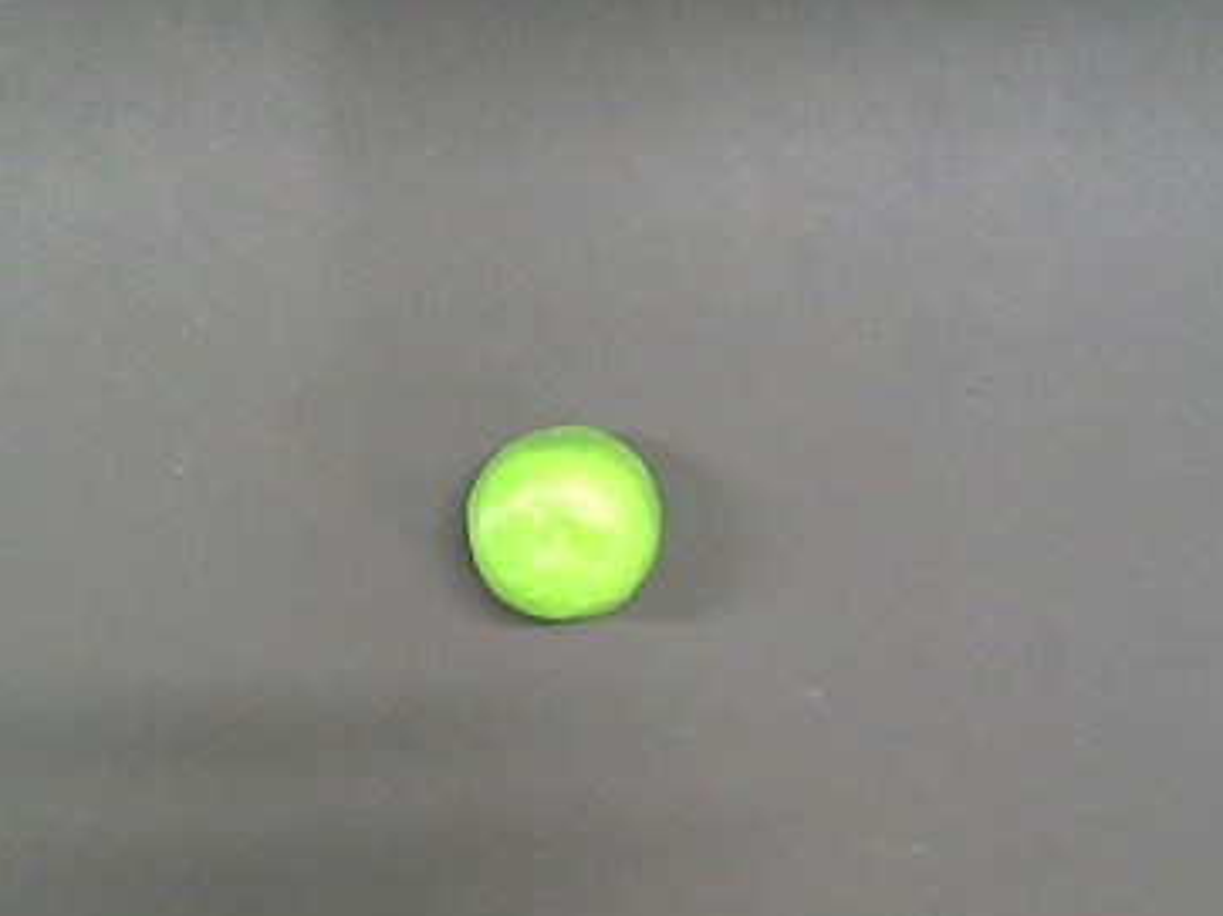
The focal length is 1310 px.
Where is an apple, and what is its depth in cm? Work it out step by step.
Pixel: (565, 522)
Opposite edges: (464, 523), (663, 523)
Apparent size = 663 - 464 = 199 px
Real size ~ 7.8 cm
Depth = focal length * real size / apparent size = 1310 * 7.8 / 199 = 51.3 cm
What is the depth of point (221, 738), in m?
0.587
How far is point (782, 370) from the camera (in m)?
0.555
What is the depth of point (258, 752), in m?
0.588
